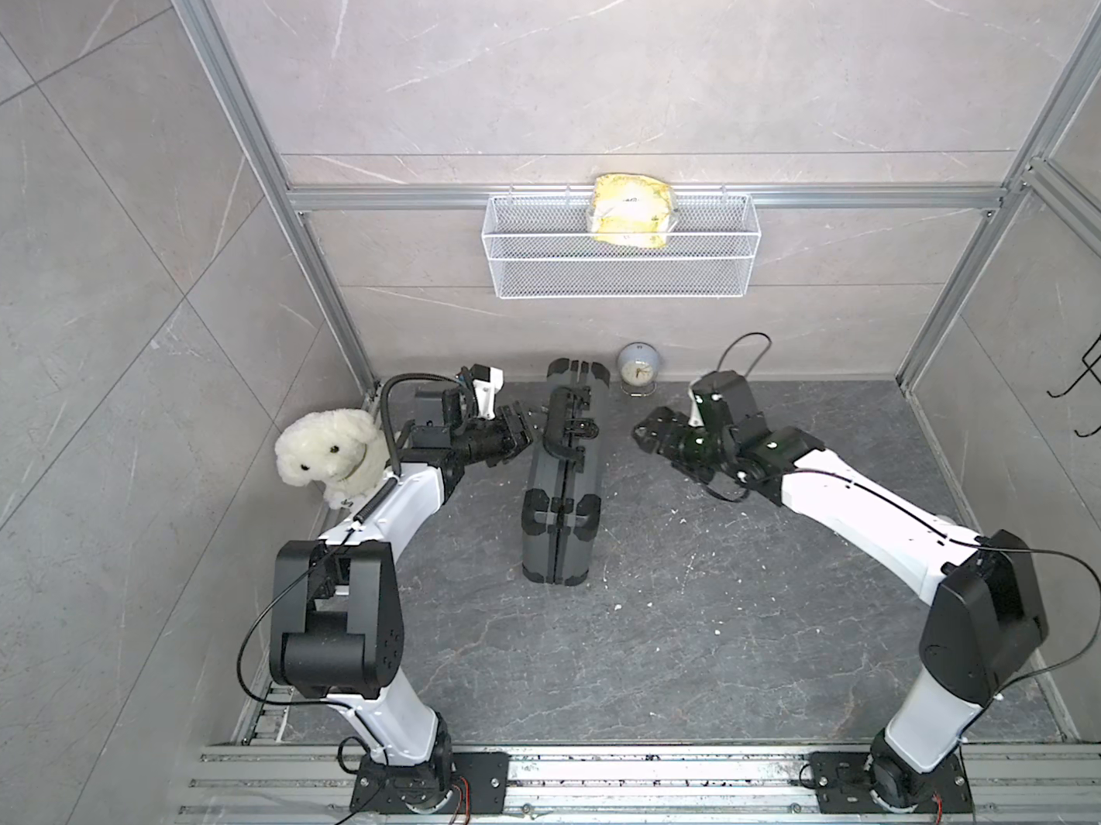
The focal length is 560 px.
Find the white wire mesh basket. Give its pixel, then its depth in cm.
(532, 245), 91.8 cm
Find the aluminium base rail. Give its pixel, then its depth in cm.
(227, 785), 76.6 cm
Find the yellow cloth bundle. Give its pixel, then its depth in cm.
(629, 208), 87.1 cm
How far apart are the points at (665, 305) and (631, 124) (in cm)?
34.9
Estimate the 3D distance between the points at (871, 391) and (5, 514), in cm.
133.7
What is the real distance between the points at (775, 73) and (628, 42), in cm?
21.5
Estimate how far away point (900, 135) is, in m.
0.878
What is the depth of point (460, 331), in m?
1.180
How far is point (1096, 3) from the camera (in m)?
0.747
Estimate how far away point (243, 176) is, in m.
0.860
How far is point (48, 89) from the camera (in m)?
0.561
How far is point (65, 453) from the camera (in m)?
0.581
